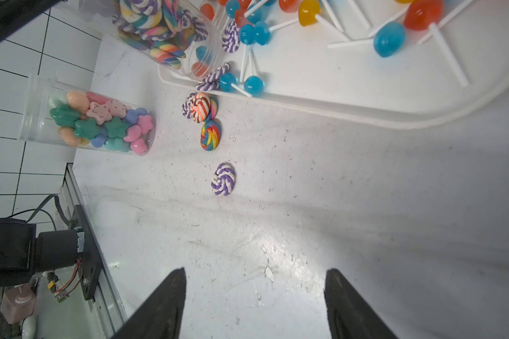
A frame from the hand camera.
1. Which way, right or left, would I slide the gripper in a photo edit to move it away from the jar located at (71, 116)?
right
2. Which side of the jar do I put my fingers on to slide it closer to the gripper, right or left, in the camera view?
left
